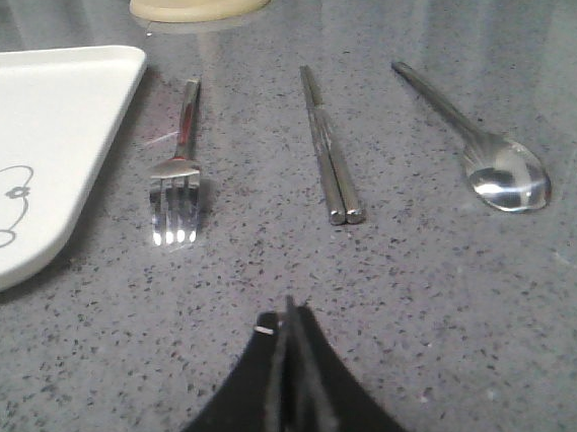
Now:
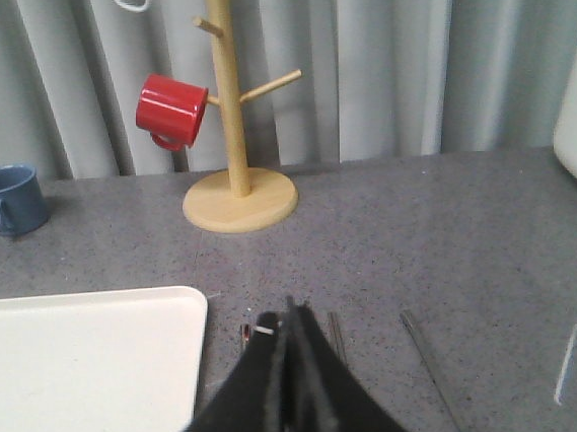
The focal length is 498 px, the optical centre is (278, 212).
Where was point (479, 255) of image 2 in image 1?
[488, 24]
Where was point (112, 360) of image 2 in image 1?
[17, 107]
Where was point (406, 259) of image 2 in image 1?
[399, 30]
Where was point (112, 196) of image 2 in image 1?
[47, 4]
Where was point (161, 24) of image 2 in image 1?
out of view
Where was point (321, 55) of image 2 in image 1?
out of view
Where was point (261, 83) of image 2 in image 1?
out of view
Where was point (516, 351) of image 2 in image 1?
[539, 84]
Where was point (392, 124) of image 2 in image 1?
out of view
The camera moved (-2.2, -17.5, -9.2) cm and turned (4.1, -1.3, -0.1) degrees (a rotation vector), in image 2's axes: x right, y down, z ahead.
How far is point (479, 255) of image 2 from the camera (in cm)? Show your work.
In image 1: (488, 24)
Lens distortion: small
Corrected for the turn = (488, 24) rotated by (-4.1, 1.3, 0.1) degrees = (496, 62)
Parallax in y = 62 - 255 = -193 px
Pixels from centre = 62 - 212 = -150 px
Depth = (focal length × move down - pixels from centre × move ahead) / parallax = (498 × (-17.5) - (-150) × (-9.2)) / (-193) = (-8715 - 1380) / (-193) = -10095 / (-193) = 52.3 cm
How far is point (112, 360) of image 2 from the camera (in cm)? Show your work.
In image 1: (17, 107)
Lens distortion: small
Corrected for the turn = (17, 107) rotated by (-4.1, 1.3, 0.1) degrees = (34, 144)
Parallax in y = 144 - 360 = -216 px
Pixels from centre = 144 - 212 = -68 px
Depth = (focal length × move down - pixels from centre × move ahead) / parallax = (498 × (-17.5) - (-68) × (-9.2)) / (-216) = (-8715 - 625.6) / (-216) = -9340.6 / (-216) = 43.2 cm
